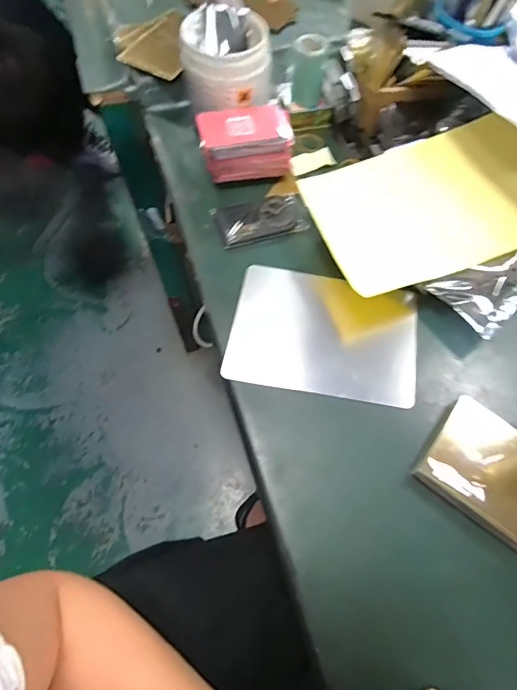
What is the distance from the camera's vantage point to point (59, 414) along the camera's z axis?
1.148 m

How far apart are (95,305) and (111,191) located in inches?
15.70

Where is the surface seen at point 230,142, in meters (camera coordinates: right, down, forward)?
(-0.029, -0.216, 0.441)

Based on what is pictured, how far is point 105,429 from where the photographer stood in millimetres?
1147

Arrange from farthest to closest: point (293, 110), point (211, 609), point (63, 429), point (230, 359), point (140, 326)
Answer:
1. point (140, 326)
2. point (63, 429)
3. point (293, 110)
4. point (211, 609)
5. point (230, 359)

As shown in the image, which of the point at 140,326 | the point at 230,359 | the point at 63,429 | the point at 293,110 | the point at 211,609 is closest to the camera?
the point at 230,359

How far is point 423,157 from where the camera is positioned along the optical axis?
1.421 feet

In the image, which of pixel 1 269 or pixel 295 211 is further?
pixel 1 269

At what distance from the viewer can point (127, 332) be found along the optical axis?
126.5 centimetres

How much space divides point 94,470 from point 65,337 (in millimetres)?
395

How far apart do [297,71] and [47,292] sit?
1092mm

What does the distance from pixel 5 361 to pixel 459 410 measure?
3.987 feet

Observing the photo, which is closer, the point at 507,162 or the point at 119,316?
the point at 507,162

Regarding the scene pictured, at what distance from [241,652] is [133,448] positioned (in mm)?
759

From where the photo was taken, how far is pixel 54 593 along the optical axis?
298mm

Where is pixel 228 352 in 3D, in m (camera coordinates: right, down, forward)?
(-0.027, 0.006, 0.398)

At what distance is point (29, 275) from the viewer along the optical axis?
1.349 metres

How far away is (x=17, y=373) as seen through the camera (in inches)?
47.02

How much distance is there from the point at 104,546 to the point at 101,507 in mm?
85

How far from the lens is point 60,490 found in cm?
107.9

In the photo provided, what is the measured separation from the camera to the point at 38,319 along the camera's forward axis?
4.147 ft

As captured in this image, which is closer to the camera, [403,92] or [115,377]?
[403,92]

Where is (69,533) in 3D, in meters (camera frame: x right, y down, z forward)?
(-0.429, 0.432, 1.017)
